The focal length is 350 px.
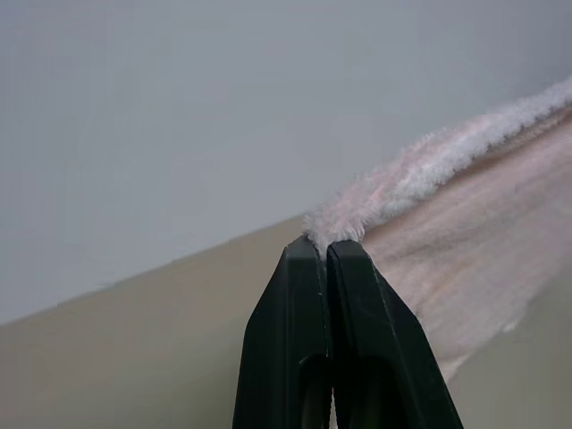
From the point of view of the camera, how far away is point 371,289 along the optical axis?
0.227 feet

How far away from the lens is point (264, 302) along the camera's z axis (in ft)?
0.237

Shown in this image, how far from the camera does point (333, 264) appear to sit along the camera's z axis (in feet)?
0.242

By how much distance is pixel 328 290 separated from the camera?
0.243 feet

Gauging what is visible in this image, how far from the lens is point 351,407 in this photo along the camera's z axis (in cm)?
6.4

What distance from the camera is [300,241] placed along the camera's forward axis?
0.091 m

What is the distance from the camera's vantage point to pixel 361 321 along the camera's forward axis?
63mm
